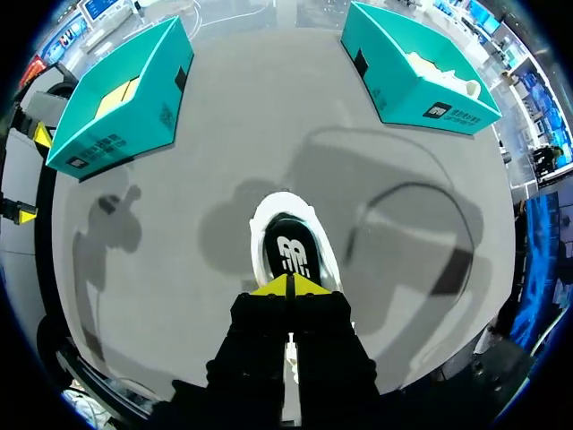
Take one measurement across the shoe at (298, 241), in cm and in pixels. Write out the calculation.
Physical span: about 7.8 cm
Edges: (250, 243), (327, 240)
Apparent span = sqrt((327 - 250)^2 + (243 - 240)^2) = 77 px
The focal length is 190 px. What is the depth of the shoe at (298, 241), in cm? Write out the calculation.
Depth = focal length * physical span / apparent span = 190 * 7.8 / 77 = 19.2 cm
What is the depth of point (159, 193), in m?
0.28
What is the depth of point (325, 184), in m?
0.29
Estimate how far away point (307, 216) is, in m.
0.17
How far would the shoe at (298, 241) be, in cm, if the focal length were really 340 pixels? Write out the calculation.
Depth = focal length * physical span / apparent span = 340 * 7.8 / 77 = 34.4 cm
